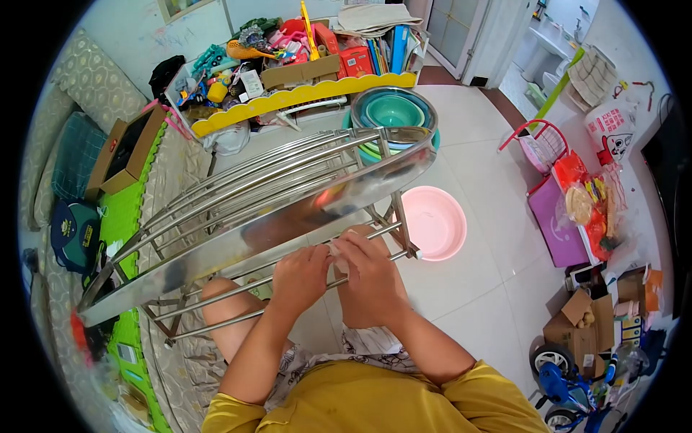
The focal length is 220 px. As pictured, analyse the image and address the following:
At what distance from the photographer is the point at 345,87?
0.96 metres

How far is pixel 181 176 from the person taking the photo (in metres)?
0.71

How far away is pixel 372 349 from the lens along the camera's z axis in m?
0.37

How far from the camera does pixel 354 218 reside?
975 mm

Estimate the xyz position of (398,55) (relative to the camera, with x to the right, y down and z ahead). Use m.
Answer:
(0.203, -0.789, 0.860)

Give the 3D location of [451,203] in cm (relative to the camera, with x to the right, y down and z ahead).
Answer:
(41.1, -5.9, 90.5)

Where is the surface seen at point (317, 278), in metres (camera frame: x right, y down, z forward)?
(-0.058, 0.092, 0.319)

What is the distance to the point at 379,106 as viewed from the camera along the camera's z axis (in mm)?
897

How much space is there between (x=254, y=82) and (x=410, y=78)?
30.70 inches

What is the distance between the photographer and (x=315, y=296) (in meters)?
0.32

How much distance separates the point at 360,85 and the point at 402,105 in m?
0.25

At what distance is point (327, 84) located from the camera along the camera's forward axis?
91.0 centimetres

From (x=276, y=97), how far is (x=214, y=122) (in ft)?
1.08

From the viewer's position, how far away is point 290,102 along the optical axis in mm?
940

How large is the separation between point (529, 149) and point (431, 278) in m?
0.98

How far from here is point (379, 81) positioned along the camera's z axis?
0.97 meters

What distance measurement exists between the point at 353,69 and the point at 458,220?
84.1 cm

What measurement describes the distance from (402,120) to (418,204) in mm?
392
